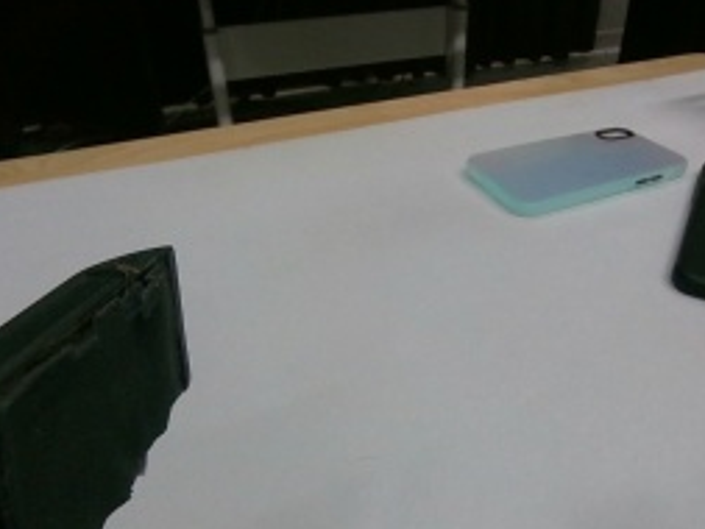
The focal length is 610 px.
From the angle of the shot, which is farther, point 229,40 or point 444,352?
point 229,40

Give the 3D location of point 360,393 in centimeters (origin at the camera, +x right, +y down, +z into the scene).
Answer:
(0.4, 5.3, 25.2)

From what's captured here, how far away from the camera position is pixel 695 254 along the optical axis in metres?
0.302

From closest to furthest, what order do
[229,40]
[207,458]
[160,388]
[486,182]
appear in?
1. [160,388]
2. [207,458]
3. [486,182]
4. [229,40]

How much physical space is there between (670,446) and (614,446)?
0.022 meters

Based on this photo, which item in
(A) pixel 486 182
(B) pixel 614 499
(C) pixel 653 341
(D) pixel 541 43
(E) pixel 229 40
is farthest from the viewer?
(D) pixel 541 43

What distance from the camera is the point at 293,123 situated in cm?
54.3

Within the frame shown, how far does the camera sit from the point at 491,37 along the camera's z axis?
8.138ft

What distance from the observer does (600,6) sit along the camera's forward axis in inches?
105.11

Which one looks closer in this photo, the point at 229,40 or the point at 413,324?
the point at 413,324

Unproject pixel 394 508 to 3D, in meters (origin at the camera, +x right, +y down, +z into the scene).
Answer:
(0.015, 0.083, 0.208)

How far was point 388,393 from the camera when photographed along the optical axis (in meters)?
0.251

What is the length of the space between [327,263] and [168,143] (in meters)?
0.245

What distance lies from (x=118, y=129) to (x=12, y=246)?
1.572m

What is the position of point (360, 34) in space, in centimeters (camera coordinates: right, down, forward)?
(2.8, -69.3, 181.9)

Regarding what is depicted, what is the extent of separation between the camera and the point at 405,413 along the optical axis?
0.793ft

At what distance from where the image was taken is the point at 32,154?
1.897 m

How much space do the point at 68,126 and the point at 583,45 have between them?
2.164 m

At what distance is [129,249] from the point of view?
0.351 meters

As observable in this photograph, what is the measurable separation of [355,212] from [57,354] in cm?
31.1

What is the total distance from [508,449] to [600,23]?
2984mm

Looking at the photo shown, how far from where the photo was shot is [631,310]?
0.934ft

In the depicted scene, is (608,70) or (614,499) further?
(608,70)
